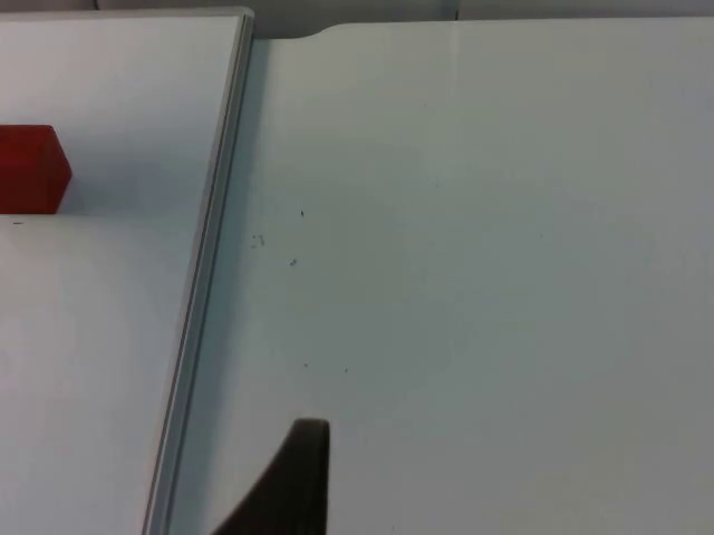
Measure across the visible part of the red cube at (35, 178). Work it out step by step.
Actual size: about 6.6 cm
Edge pixels: (35, 126), (35, 213)
Size in the image = 213 - 126 = 87 px
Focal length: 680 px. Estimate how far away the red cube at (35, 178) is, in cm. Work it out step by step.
Distance from the camera = focal length * actual size / size in the image = 680 * 6.6 / 87 = 51.6 cm
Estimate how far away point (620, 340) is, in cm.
46.0
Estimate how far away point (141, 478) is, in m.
0.401
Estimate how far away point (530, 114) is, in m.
0.622
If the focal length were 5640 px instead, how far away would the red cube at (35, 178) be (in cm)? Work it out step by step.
Distance from the camera = focal length * actual size / size in the image = 5640 * 6.6 / 87 = 427.9 cm
